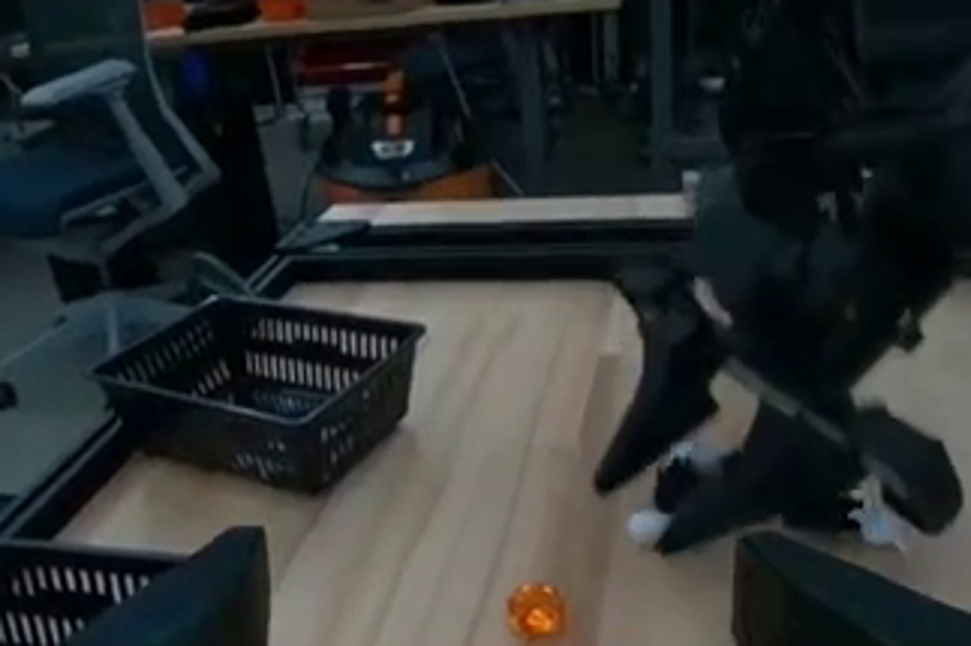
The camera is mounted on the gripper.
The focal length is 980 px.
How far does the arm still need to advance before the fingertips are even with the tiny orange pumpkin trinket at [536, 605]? around 24.5 centimetres
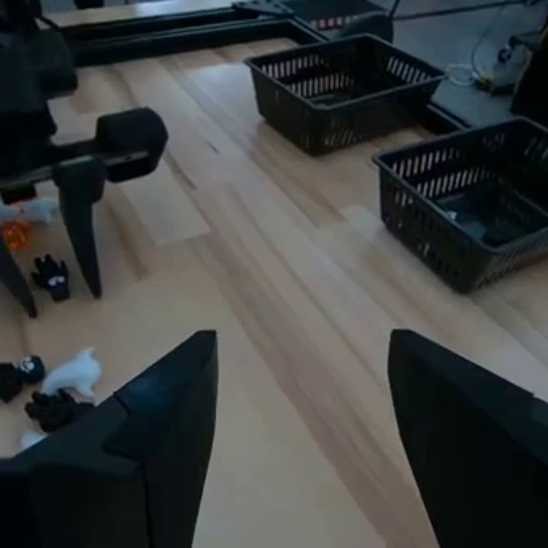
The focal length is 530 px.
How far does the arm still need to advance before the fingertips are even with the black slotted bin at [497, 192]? around 32.4 centimetres
